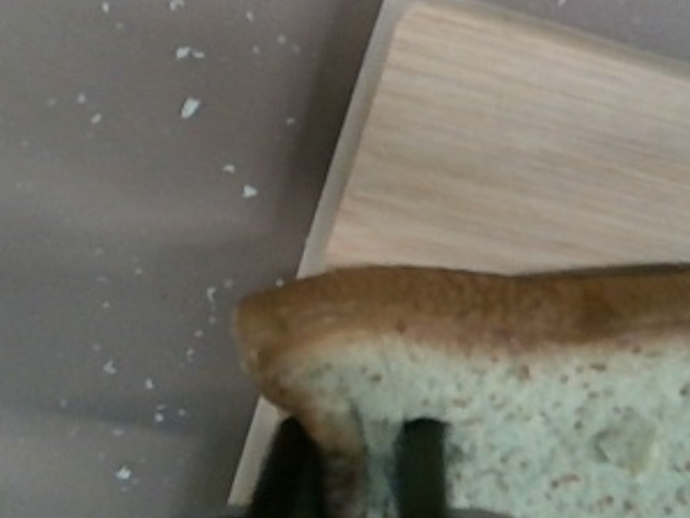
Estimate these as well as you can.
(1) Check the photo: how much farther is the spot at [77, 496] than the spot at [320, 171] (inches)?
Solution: Depth difference is 1.1 inches.
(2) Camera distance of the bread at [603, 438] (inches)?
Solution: Looks like 6.2 inches.
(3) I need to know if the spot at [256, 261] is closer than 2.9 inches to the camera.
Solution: no
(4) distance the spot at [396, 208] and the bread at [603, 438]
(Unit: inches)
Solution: approx 2.1 inches
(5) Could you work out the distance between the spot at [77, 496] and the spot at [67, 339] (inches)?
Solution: Straight line: 1.5 inches.
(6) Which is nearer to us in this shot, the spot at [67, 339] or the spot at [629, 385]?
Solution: I'd say the spot at [629, 385].
